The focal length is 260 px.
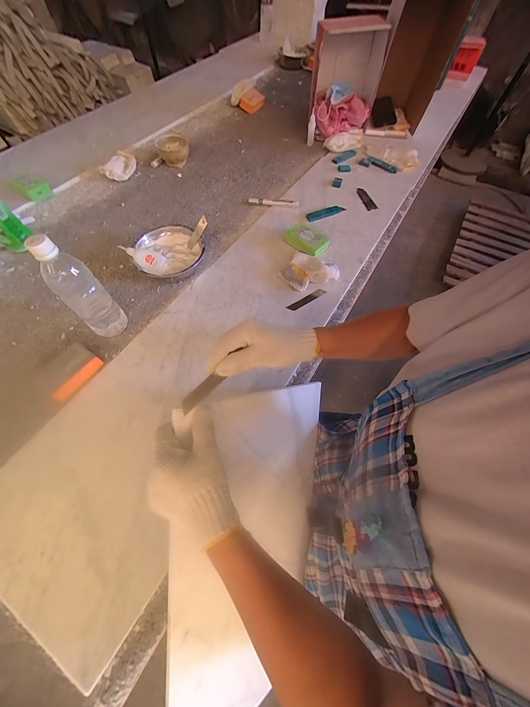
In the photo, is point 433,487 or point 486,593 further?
point 433,487

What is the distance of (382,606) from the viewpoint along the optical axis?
18.9cm

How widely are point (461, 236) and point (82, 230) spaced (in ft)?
6.99

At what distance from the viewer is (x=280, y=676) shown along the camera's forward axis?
0.674 feet

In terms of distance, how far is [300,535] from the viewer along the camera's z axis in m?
0.51

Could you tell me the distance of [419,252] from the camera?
1763mm

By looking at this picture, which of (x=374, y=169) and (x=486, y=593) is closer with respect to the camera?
(x=486, y=593)

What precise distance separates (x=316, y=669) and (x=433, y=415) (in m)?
0.22

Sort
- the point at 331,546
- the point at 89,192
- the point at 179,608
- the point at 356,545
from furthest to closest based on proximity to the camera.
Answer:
1. the point at 89,192
2. the point at 331,546
3. the point at 179,608
4. the point at 356,545

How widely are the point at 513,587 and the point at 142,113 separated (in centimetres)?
134.9

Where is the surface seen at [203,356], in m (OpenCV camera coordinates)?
(-0.117, 0.006, 0.488)

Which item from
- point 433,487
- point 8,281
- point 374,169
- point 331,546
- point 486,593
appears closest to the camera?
point 486,593

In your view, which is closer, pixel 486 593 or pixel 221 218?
pixel 486 593

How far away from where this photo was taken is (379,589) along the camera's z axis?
0.623ft

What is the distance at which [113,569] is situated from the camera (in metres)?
0.34

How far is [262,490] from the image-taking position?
420mm

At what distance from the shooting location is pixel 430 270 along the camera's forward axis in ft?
5.61

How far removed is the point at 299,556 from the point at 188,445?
396 mm

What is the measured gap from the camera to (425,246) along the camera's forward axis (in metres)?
1.79

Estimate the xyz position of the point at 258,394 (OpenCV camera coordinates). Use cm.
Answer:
(-0.9, 6.4, 39.2)

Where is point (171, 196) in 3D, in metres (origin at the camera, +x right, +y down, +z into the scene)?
(-0.267, -0.448, 0.728)

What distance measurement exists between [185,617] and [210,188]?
3.045ft

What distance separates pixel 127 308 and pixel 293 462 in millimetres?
462
